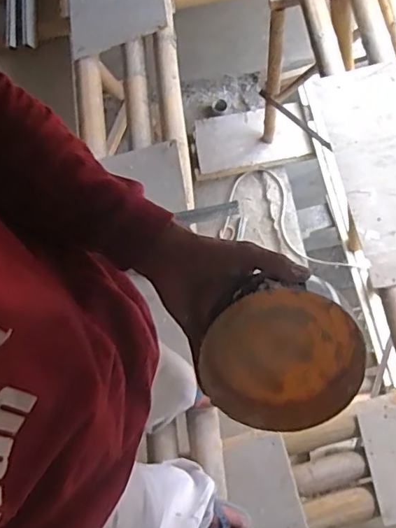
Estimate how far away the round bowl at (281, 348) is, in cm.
48.8
